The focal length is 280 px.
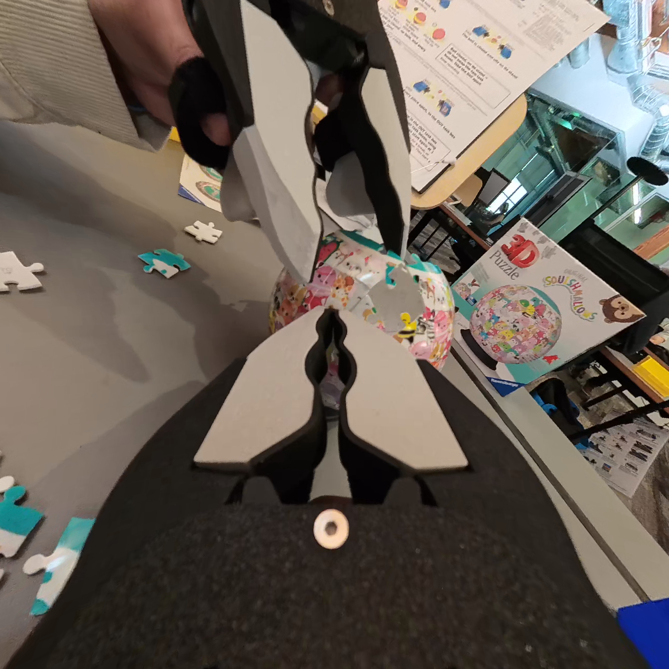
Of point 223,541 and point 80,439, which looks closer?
point 223,541

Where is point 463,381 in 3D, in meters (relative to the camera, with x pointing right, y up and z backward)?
(0.184, -0.066, -0.398)

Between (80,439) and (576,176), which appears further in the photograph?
(576,176)

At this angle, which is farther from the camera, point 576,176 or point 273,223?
point 576,176

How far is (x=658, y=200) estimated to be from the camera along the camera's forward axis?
444.8 centimetres

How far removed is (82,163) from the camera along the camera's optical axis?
0.26m

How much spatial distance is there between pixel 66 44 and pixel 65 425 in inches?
7.41

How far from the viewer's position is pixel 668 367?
2537 mm

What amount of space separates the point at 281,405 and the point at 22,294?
187 mm

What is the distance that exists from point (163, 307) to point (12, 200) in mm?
123

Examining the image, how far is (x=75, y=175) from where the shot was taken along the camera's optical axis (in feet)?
0.80

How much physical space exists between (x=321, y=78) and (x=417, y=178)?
344 mm

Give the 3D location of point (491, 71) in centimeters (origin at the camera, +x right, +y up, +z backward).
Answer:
(24.5, 41.0, -43.8)

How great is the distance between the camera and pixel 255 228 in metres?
0.35

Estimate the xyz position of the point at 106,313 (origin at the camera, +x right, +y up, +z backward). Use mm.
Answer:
(-146, 13, -179)

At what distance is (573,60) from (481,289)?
582.0 cm

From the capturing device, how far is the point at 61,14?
0.13 meters

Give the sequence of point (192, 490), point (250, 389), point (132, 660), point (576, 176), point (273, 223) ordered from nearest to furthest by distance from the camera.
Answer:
point (132, 660), point (192, 490), point (250, 389), point (273, 223), point (576, 176)

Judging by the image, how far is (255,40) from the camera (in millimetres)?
95

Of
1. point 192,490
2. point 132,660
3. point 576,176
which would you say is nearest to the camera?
point 132,660

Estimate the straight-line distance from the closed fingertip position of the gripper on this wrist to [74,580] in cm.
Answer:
11.7

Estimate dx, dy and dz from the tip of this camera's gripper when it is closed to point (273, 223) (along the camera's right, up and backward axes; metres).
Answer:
(-0.023, 0.032, 0.037)

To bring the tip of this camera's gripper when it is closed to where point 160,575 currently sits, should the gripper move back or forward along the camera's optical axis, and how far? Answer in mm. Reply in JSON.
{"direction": "back", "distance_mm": 100}

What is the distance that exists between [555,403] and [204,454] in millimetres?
2272

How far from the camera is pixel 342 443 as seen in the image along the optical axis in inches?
2.91

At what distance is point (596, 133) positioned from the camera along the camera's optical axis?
4.27m

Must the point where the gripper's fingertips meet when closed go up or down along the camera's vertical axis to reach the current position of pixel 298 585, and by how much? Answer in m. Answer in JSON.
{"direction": "down", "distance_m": 0.048}
